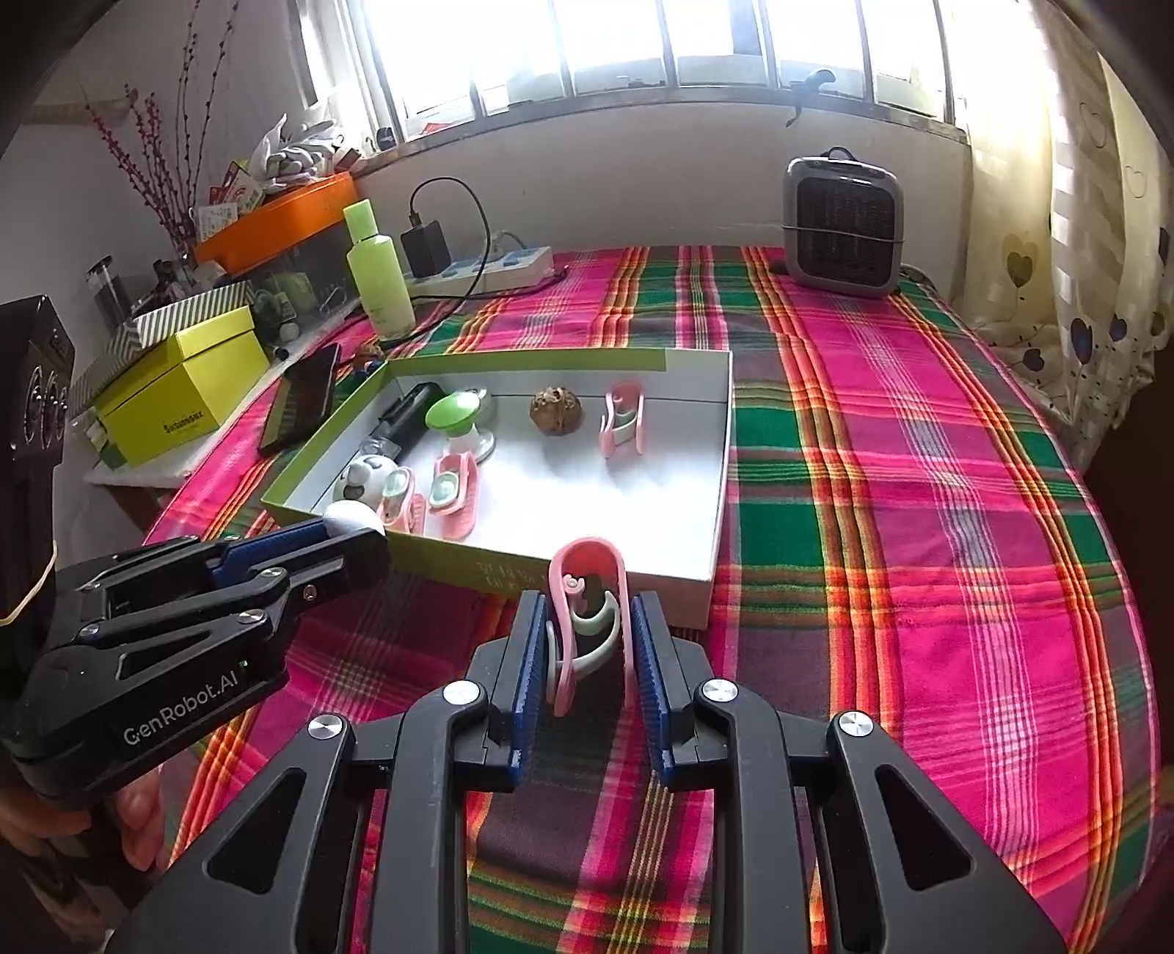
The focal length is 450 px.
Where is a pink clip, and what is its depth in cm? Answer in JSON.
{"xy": [621, 425], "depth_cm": 23.9}
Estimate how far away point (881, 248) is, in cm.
29.8
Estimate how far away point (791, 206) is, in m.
0.320
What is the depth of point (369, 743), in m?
0.066
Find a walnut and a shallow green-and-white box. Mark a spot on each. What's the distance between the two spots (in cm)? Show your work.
Walnut: pixel (556, 412), depth: about 24.2 cm
Shallow green-and-white box: pixel (548, 492), depth: about 22.8 cm
Offset across the image: about 4.3 cm
Depth offset = 24.2 - 22.8 = 1.4 cm
Total distance = sqrt(offset across the image^2 + depth offset^2) = sqrt(4.3^2 + 1.4^2) = 4.5 cm
